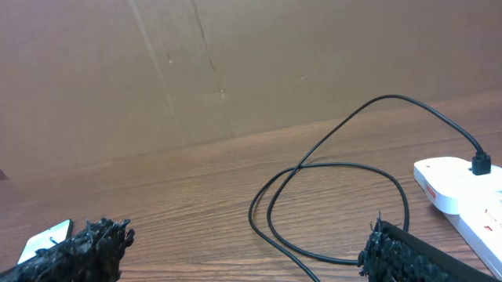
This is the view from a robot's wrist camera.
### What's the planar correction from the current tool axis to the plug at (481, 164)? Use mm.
235 right; 57 down

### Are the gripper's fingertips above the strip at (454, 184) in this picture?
no

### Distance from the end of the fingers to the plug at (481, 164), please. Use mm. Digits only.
286

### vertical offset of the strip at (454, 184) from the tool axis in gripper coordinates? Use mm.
84 down

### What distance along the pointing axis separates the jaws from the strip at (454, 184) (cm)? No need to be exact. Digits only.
15

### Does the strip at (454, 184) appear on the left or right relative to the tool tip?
right

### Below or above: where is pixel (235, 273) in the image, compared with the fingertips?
below

